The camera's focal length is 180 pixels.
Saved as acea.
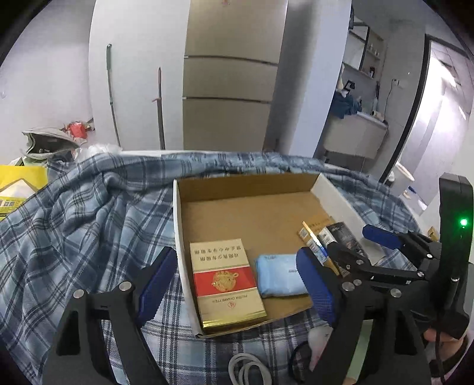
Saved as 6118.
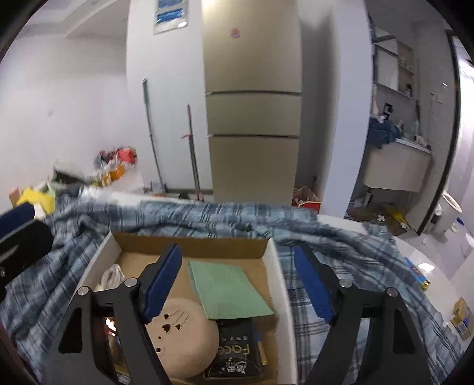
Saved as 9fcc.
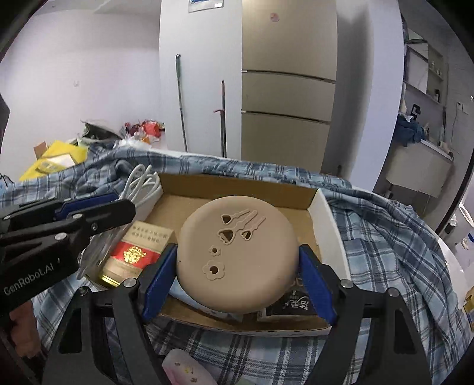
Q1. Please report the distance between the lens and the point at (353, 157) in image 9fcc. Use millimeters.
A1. Looking through the camera, the point at (353, 157) in image 9fcc is about 1028 millimetres away.

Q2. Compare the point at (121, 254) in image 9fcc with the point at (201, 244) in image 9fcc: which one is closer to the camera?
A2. Of the point at (121, 254) in image 9fcc and the point at (201, 244) in image 9fcc, the shallower in depth is the point at (201, 244) in image 9fcc.

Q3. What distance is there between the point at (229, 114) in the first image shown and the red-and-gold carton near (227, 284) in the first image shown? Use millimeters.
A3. The estimated distance from the red-and-gold carton near (227, 284) in the first image shown to the point at (229, 114) in the first image shown is 1016 millimetres.

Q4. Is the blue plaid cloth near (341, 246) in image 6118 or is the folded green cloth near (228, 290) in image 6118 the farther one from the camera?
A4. Out of the blue plaid cloth near (341, 246) in image 6118 and the folded green cloth near (228, 290) in image 6118, the one further from the camera is the blue plaid cloth.

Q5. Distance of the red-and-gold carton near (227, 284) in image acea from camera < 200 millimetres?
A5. Yes.

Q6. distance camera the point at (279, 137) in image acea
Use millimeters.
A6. Along the camera's viewing axis, the point at (279, 137) in image acea is 1434 millimetres out.

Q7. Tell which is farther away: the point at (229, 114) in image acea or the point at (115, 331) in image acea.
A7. Looking at the point at (229, 114) in image acea and the point at (115, 331) in image acea, the one further back is the point at (229, 114) in image acea.

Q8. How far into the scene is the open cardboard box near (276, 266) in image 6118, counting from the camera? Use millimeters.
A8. The photo places the open cardboard box near (276, 266) in image 6118 at a depth of 194 millimetres.

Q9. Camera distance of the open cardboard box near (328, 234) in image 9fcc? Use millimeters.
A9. From where the picture was taken, the open cardboard box near (328, 234) in image 9fcc is about 183 millimetres away.

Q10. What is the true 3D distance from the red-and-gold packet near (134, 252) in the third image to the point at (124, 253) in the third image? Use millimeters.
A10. The 3D distance between the red-and-gold packet near (134, 252) in the third image and the point at (124, 253) in the third image comes to 12 millimetres.

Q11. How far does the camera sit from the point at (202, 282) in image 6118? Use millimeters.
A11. The estimated depth of the point at (202, 282) in image 6118 from the camera is 171 millimetres.

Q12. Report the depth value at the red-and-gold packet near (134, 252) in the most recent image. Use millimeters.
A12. The camera is separated from the red-and-gold packet near (134, 252) in the most recent image by 159 millimetres.

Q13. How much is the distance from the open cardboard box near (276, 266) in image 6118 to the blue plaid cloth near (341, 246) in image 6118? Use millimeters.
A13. Measured point to point, the open cardboard box near (276, 266) in image 6118 and the blue plaid cloth near (341, 246) in image 6118 are 108 millimetres apart.

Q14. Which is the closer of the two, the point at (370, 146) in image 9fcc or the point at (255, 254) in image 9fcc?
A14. In the comparison between the point at (370, 146) in image 9fcc and the point at (255, 254) in image 9fcc, the closer to the camera is the point at (255, 254) in image 9fcc.

